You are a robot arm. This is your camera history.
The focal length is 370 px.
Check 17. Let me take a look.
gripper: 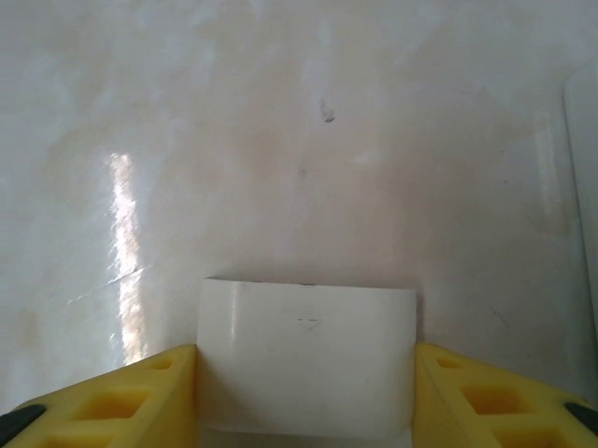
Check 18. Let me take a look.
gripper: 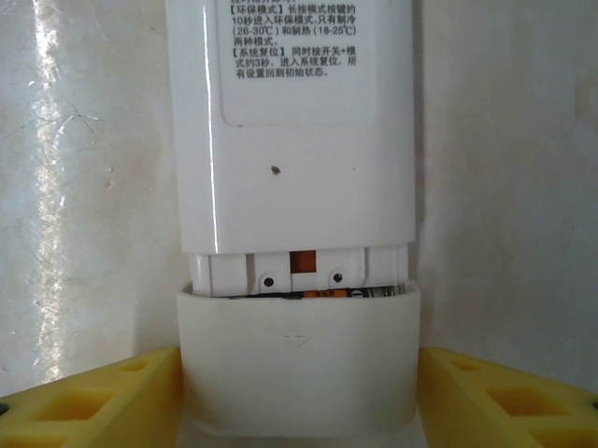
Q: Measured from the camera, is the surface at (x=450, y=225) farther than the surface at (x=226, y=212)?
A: yes
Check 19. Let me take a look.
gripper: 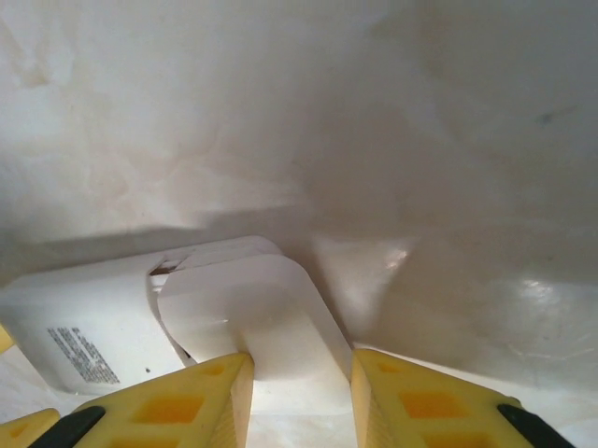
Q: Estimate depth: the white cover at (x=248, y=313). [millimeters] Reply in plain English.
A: The white cover at (x=248, y=313) is at a depth of 89 millimetres.
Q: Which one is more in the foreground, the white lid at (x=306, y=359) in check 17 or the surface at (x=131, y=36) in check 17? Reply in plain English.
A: Between the white lid at (x=306, y=359) in check 17 and the surface at (x=131, y=36) in check 17, the one that comes first in depth is the white lid at (x=306, y=359) in check 17.
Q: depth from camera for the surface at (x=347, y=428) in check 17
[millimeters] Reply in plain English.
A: By my estimate, the surface at (x=347, y=428) in check 17 is 83 millimetres from the camera.
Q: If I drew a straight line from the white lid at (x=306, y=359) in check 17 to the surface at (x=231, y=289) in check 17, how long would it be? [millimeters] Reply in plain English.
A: The direct distance between the white lid at (x=306, y=359) in check 17 and the surface at (x=231, y=289) in check 17 works out to 25 millimetres.
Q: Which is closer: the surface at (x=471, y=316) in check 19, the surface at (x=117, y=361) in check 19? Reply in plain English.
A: Looking at the surface at (x=471, y=316) in check 19 and the surface at (x=117, y=361) in check 19, what sits nearer the lens is the surface at (x=471, y=316) in check 19.
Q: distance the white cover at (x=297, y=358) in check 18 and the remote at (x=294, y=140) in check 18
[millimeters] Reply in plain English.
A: The straight-line distance between the white cover at (x=297, y=358) in check 18 and the remote at (x=294, y=140) in check 18 is 48 millimetres.
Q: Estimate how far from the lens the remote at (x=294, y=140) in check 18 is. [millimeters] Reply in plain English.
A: Looking through the camera, the remote at (x=294, y=140) in check 18 is about 77 millimetres away.
